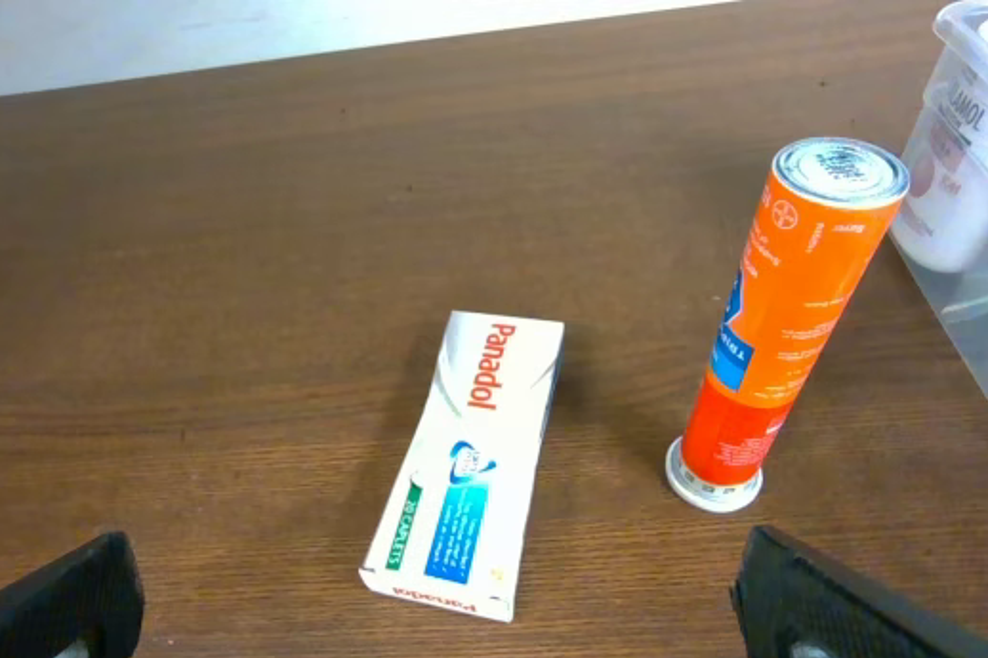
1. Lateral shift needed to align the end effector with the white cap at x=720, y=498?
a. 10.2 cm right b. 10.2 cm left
a
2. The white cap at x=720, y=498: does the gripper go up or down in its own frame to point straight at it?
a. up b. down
b
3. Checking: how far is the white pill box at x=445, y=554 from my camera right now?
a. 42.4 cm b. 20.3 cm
b
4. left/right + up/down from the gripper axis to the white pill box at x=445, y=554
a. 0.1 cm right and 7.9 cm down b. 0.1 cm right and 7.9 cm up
a
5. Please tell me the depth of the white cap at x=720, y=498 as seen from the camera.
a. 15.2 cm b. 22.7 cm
b
